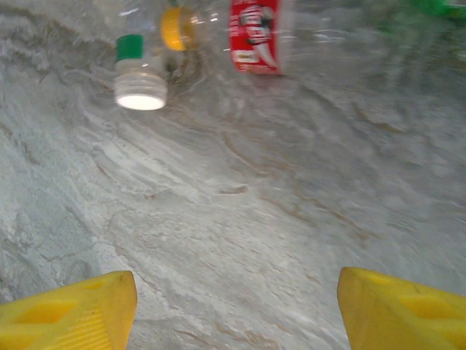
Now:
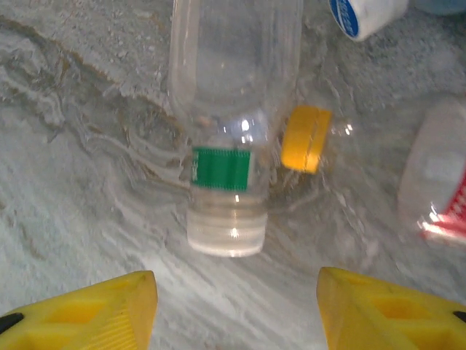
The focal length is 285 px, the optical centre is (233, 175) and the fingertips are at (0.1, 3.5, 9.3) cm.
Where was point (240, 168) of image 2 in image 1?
[137, 45]
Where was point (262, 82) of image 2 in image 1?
out of view
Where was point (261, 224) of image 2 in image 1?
[157, 83]
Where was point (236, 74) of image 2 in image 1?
out of view
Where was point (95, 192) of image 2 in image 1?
[70, 109]
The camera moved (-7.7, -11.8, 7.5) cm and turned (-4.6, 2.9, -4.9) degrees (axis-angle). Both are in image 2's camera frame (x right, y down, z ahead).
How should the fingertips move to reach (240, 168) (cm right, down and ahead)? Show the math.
Same point in image 1: (137, 45)
Lens distortion: small
With the camera's turn undone = (137, 45) rotated by (4.6, -2.9, 4.9) degrees = (129, 5)
Parallax in y = 5 - 168 = -163 px
Pixels from centre = 5 - 175 = -170 px
Depth = (focal length · move down - pixels from centre · move ahead) / parallax = (285 · (-11.8) - (-170) · 7.5) / (-163) = (-3363 - (-1275)) / (-163) = -2088 / (-163) = 12.8 cm
Right of the camera = (x - centre x) · depth / focal length = (240 - 233) · 12.8 / 285 = 0.3 cm
Down from the camera = (y - centre y) · depth / focal length = (168 - 175) · 12.8 / 285 = -0.3 cm
From the fingertips = (right, down, depth) - fingertips = (0.3, -0.3, 12.8) - (0.1, 3.5, 9.3) = (0.2, -3.8, 3.5) cm
Between the fingers? no
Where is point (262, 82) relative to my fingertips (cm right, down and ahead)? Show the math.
Same point in image 1: out of view, so can't triangulate
Estimated depth ≈ 11.9 cm
Right of the camera = (x - centre x) · depth / focal length = (262 - 233) · 11.9 / 285 = 1.2 cm
Down from the camera = (y - centre y) · depth / focal length = (82 - 175) · 11.9 / 285 = -3.9 cm
From the fingertips = (right, down, depth) - fingertips = (1.2, -3.9, 11.9) - (0.1, 3.5, 9.3) = (1.1, -7.4, 2.6) cm
Between the fingers? no
